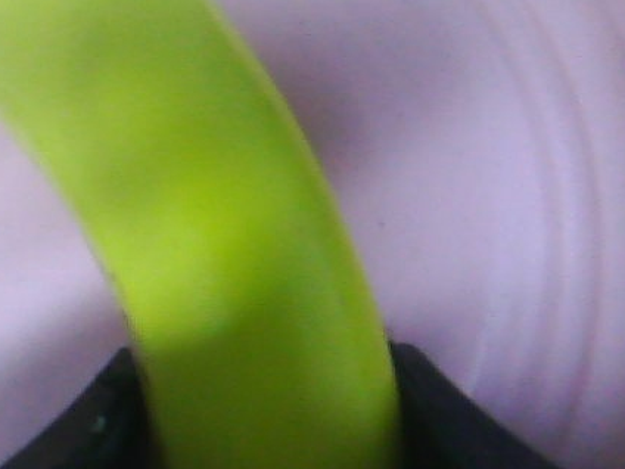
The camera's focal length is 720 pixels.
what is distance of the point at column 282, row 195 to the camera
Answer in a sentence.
The range from the camera to the point at column 282, row 195 is 9.8 cm.
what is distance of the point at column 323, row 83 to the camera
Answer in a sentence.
The range from the camera to the point at column 323, row 83 is 14.0 cm.
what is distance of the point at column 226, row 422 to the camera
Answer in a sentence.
The range from the camera to the point at column 226, row 422 is 9.7 cm.
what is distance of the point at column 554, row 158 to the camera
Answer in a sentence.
The range from the camera to the point at column 554, row 158 is 13.8 cm.
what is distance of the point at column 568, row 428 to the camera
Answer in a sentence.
The range from the camera to the point at column 568, row 428 is 13.0 cm.
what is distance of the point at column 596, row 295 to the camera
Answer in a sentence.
The range from the camera to the point at column 596, row 295 is 13.6 cm.
